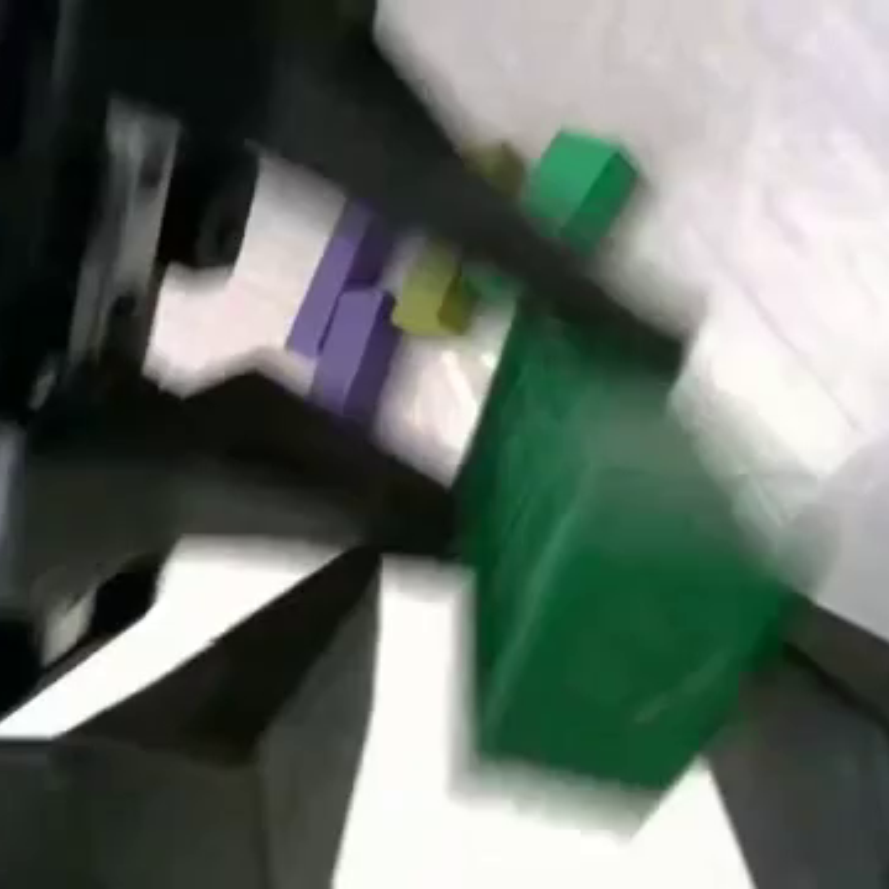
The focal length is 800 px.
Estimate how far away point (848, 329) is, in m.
0.196
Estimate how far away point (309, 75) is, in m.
0.095
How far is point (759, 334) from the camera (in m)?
0.211
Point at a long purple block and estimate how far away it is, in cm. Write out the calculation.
Position in the image: (364, 337)
Edge pixels: (326, 342), (390, 361)
Size in the image = √((390 - 326)² + (361 - 342)²) = 67 px
Physical size ≈ 2.6 cm
Depth = focal length · physical size / size in the image = 800 · 2.6 / 67 = 31.0 cm
